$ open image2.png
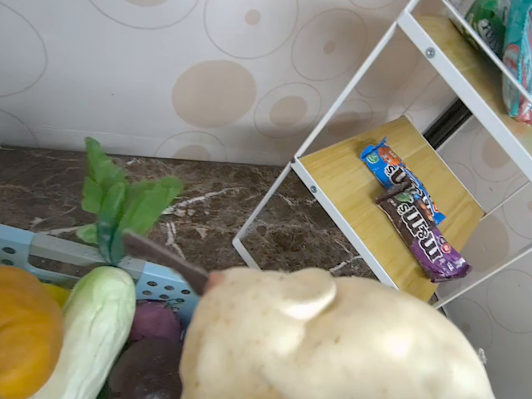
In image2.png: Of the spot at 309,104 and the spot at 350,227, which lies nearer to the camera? spot at 350,227
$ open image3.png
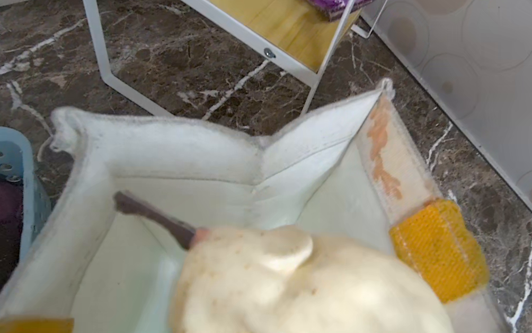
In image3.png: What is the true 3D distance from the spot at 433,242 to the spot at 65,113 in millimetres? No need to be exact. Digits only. 147
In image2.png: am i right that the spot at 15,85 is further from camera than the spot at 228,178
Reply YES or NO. NO
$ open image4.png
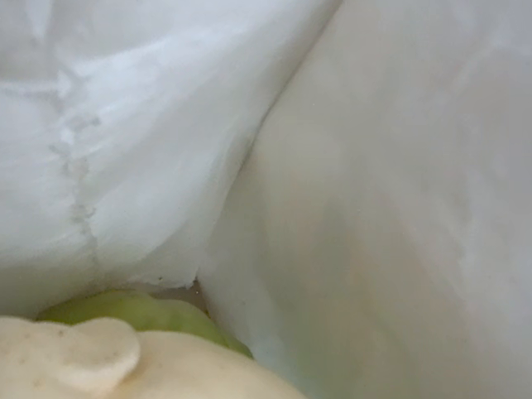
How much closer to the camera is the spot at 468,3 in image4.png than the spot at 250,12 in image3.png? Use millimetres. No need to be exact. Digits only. 185
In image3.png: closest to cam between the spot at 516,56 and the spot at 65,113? spot at 65,113
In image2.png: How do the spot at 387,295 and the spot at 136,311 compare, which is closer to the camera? spot at 387,295
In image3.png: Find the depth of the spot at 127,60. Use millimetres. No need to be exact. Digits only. 425
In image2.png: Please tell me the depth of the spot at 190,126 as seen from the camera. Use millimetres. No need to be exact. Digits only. 551
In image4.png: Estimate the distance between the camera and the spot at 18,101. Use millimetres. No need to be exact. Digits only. 66
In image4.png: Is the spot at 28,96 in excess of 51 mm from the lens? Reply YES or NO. YES
